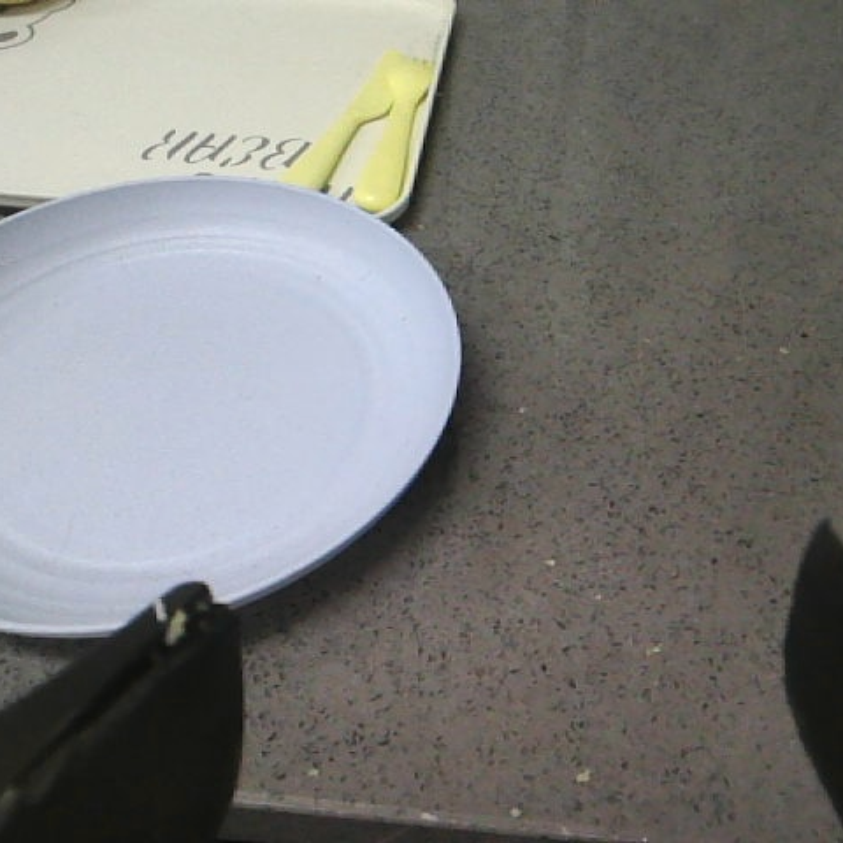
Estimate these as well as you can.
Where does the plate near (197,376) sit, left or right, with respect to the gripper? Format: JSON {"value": "left"}
